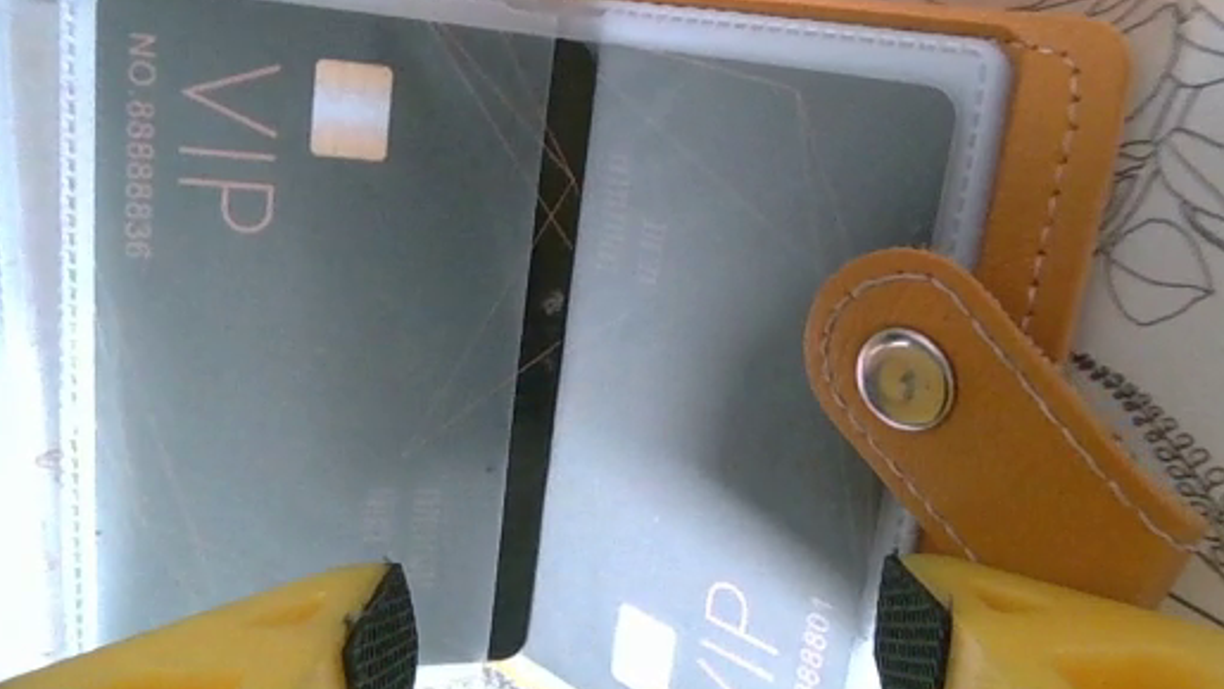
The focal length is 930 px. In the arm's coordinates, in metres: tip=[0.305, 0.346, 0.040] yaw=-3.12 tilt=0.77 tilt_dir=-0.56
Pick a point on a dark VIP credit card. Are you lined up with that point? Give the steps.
Dark VIP credit card: at (322, 177)
Going straight down, the gripper lands at: (738, 552)
Gap right in the picture ≈ -0.038 m
Gap up in the picture ≈ 0.044 m
Picture right, in the arm's axes = (cos(yaw), sin(yaw)) = (cos(-3.12), sin(-3.12)) = (-1.000, -0.022)
Picture up, in the arm's axes = (-sin(yaw), cos(yaw)) = (0.022, -1.000)
Move = gap right × picture right + gap up × picture up = -0.038 × (-1.000, -0.022) + 0.044 × (0.022, -1.000) = (0.039, -0.043) m
Target = tip + move = (0.305, 0.346) + (0.039, -0.043) = (0.344, 0.303) m
Distance to move = √(0.039² + (-0.043)²) = 0.058 m
Lined up (within 0.02 m)? 0.058 ≥ 0.02, so no
